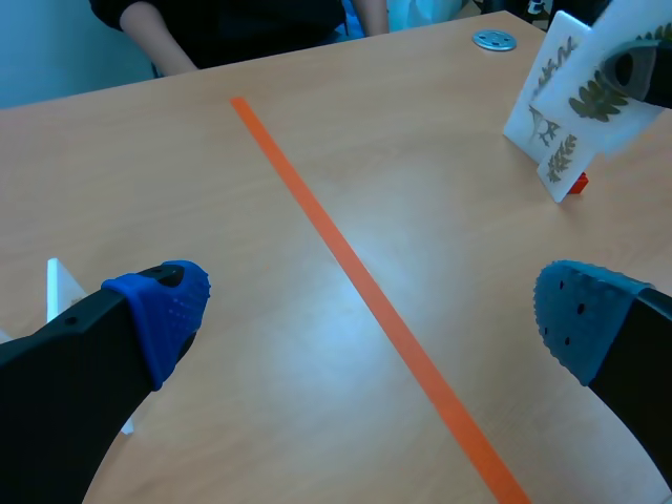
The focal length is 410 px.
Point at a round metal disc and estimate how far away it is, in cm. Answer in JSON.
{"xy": [488, 39], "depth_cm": 68.2}
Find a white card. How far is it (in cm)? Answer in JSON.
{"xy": [578, 99], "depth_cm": 38.4}
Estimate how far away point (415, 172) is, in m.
0.472
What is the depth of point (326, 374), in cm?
32.3
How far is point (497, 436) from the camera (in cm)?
29.9
